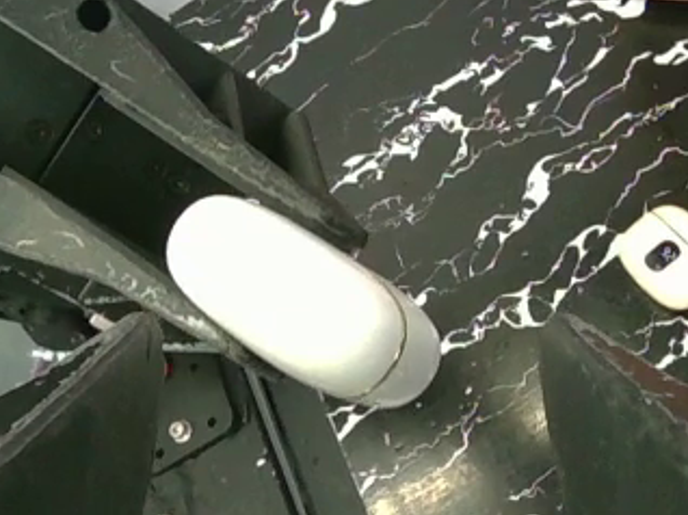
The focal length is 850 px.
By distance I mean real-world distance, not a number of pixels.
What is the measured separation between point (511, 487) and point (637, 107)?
233 mm

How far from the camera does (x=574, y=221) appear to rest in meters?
0.49

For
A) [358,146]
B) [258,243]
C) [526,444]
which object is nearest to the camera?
[258,243]

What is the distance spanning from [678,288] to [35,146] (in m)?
0.33

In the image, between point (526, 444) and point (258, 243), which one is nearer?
point (258, 243)

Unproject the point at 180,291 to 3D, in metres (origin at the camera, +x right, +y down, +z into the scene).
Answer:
(-0.033, 0.007, 0.172)

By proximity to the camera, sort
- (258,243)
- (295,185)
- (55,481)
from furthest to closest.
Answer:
(295,185)
(258,243)
(55,481)

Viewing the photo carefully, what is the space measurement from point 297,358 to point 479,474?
340 millimetres

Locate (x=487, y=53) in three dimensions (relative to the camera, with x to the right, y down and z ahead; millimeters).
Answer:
(96, -136, 555)

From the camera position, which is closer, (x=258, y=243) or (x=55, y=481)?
(x=55, y=481)

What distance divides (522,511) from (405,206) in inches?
7.75

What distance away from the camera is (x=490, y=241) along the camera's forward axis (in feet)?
1.66

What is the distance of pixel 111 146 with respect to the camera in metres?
0.22

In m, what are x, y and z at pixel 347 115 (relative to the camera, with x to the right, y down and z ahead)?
(0.002, -0.098, 0.584)

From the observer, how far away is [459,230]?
51.6 centimetres

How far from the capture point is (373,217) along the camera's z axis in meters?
0.55

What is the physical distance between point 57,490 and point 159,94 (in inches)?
4.02

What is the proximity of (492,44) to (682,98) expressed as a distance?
5.14 inches

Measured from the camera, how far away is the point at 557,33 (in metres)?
0.54

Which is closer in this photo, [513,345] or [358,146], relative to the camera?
[513,345]

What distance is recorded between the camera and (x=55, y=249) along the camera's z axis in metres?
0.18

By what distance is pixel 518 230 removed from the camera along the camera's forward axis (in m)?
0.50

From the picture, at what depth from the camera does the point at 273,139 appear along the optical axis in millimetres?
224
